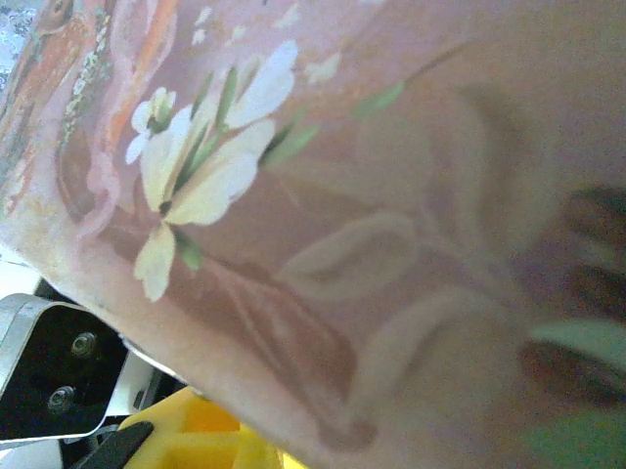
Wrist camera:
Looking through the camera, the point at (151, 452) is about fifty-six millimetres away.
